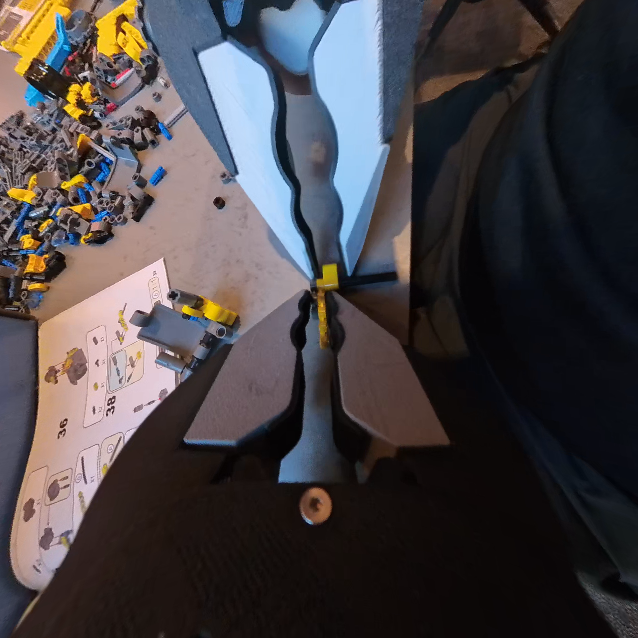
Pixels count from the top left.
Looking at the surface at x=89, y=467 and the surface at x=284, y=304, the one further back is the surface at x=89, y=467.
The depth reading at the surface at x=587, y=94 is 11.7 centimetres.
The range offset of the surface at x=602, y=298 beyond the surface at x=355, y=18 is 2.5 centimetres.
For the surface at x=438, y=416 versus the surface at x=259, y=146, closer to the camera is the surface at x=438, y=416.
